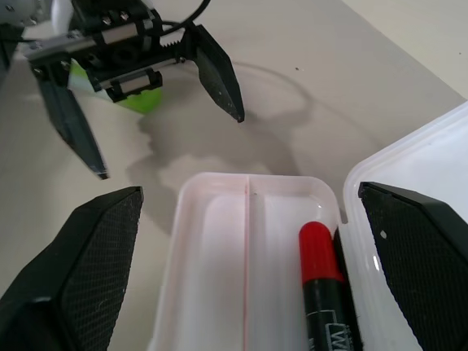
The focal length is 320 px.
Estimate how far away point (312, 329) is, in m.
0.14
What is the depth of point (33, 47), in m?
0.17
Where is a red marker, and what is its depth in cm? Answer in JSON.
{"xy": [322, 278], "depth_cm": 15.1}
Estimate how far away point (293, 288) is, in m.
0.16
